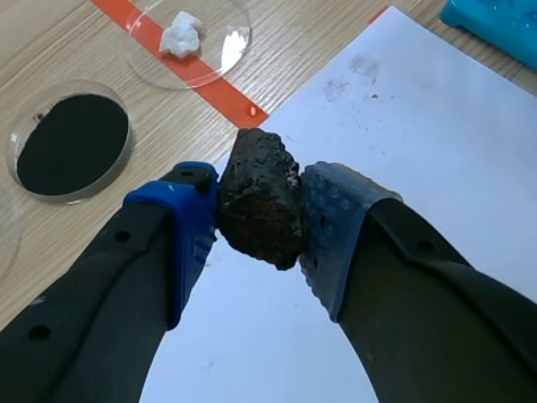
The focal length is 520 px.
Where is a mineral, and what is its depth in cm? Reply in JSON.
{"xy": [261, 200], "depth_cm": 13.5}
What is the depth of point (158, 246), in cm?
11.0
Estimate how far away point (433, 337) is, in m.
0.089
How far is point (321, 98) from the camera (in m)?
0.331
